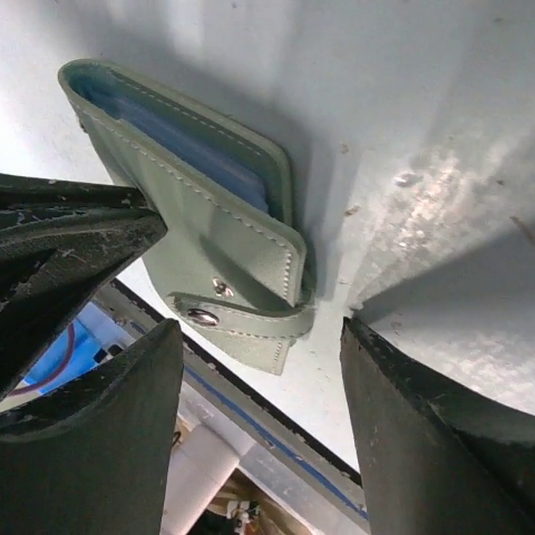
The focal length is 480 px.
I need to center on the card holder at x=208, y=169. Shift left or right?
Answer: left
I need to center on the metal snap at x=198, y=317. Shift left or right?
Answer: left
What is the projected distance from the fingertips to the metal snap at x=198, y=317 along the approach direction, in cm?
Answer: 1.9
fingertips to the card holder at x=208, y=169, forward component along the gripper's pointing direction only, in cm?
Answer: 1.2
